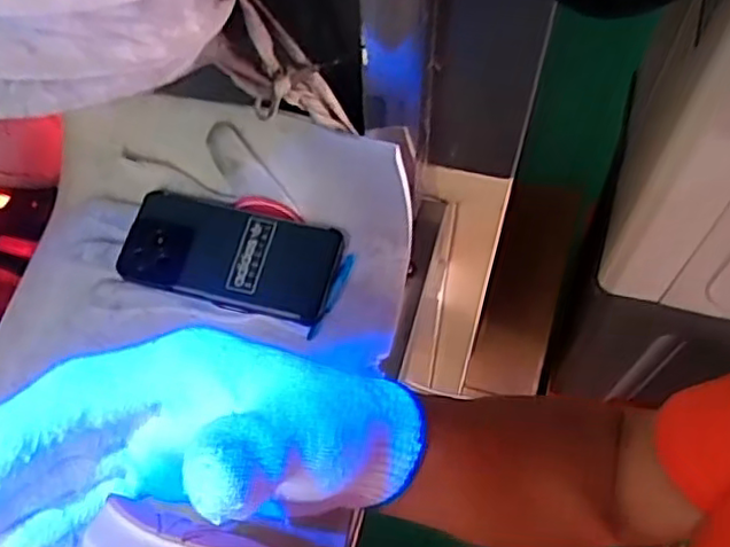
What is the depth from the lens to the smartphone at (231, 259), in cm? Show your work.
Opposite edges: (128, 232), (336, 282)
Real size parallel to the image plane ≈ 16.5 cm
Apparent size = √((336 − 128)² + (282 − 232)²) = 214 px
Focal length ≈ 730 px
Distance = focal length × real size / apparent size = 730 × 16.5 / 214 = 56.3 cm
